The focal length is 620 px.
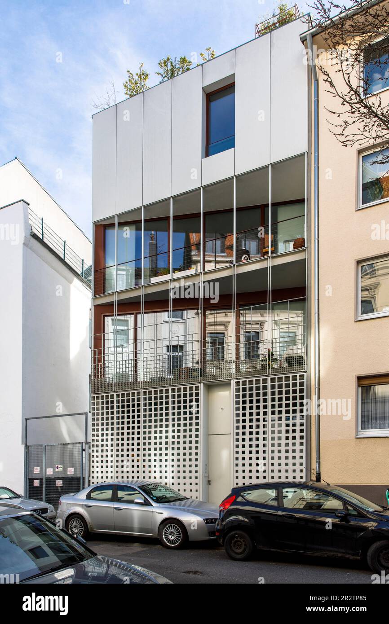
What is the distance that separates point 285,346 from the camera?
16.7m

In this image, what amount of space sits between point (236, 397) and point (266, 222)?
5.89 m

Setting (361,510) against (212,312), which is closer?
(361,510)

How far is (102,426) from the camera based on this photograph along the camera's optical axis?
20.0 meters

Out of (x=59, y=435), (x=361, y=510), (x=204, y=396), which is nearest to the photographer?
(x=361, y=510)

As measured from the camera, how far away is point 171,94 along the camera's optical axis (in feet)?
65.3

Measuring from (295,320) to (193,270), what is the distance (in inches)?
142

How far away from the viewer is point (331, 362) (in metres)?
15.5

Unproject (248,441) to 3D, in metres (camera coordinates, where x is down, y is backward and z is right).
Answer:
(3.43, -16.48, 1.44)

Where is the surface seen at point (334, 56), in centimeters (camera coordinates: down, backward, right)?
(-671, -1628, 367)

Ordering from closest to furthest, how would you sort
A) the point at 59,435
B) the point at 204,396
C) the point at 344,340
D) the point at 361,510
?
the point at 361,510 → the point at 344,340 → the point at 204,396 → the point at 59,435

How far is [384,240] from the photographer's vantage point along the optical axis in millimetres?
15125

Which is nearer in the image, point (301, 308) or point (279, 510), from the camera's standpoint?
point (279, 510)

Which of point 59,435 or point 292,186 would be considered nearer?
point 292,186

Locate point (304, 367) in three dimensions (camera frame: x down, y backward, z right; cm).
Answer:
(142, -1590, 281)

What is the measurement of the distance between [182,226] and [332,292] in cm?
682

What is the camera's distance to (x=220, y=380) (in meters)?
17.6

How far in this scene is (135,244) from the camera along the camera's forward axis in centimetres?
2128

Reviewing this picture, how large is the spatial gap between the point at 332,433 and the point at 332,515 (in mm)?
4755

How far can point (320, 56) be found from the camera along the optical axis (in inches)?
658

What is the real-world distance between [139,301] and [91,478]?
5963 mm

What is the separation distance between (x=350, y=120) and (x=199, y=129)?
489 centimetres

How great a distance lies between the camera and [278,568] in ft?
33.9
